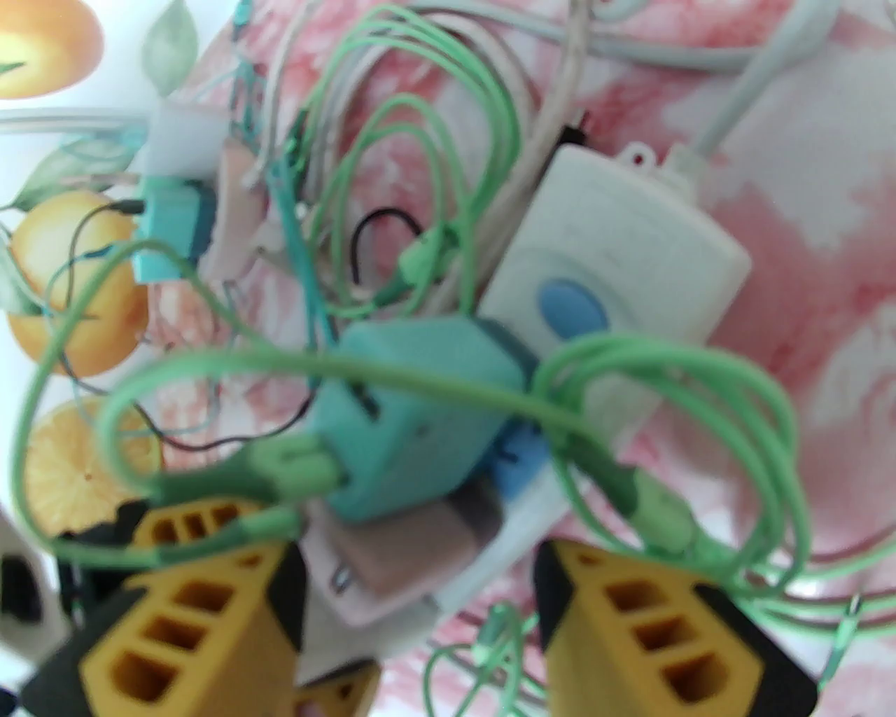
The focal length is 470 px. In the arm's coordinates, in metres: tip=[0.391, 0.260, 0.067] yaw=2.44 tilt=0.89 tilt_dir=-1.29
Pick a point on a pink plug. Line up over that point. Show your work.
Pink plug: at (413, 554)
Spot straight below the gripper: (530, 518)
Gap right in the image: about -0.013 m
Gap up in the image: about -0.003 m
Image right, in the arm's axes = (cos(yaw), sin(yaw)) = (cos(2.44), sin(2.44)) = (-0.764, 0.645)
Image up, in the arm's axes = (-sin(yaw), cos(yaw)) = (-0.645, -0.764)
Move = gap right * image right + gap up * image up = -0.013 * (-0.764, 0.645) + (-0.003) * (-0.645, -0.764) = (0.012, -0.006) m
Target = tip + move = (0.391, 0.260) + (0.012, -0.006) = (0.403, 0.254) m
Distance to move = sqrt(0.012^2 + (-0.006)^2) = 0.013 m
Lined up to begin with (within 0.02 m)? 0.013 < 0.02, so yes
